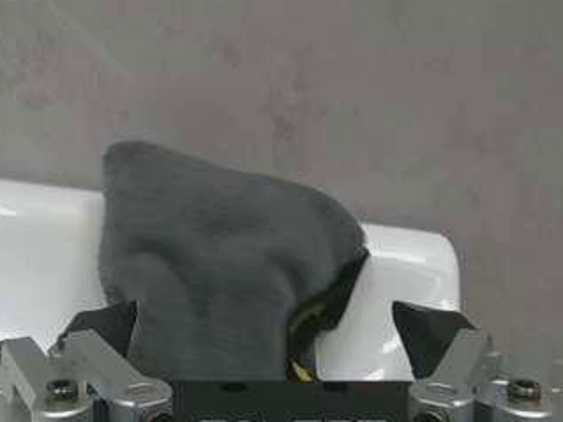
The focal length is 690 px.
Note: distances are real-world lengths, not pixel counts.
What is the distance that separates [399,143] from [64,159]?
13.8 cm

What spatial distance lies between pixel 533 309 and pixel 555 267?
0.95 inches

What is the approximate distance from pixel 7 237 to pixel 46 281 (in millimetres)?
24

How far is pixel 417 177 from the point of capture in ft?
0.964

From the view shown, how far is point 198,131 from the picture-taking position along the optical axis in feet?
0.902

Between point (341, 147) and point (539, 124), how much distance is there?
8.2 centimetres

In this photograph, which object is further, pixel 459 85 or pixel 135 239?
pixel 459 85

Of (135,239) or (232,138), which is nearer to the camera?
(135,239)

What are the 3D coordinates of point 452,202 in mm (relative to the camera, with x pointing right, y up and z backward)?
(73, 4, -301)

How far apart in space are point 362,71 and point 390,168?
45mm

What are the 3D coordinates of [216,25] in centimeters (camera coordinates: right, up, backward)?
(-2.5, 7.1, -25.5)

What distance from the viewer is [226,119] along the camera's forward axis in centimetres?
27.4

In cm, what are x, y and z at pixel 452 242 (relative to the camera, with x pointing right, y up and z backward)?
(7.5, -1.4, -31.2)

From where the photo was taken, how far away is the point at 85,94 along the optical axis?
264mm

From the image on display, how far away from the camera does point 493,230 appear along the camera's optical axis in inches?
12.19

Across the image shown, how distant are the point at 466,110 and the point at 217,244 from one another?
0.116 metres

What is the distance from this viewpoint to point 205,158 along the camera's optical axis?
280 mm

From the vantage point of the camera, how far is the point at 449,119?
0.925 feet

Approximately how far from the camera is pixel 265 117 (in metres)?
0.274

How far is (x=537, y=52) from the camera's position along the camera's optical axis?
271mm
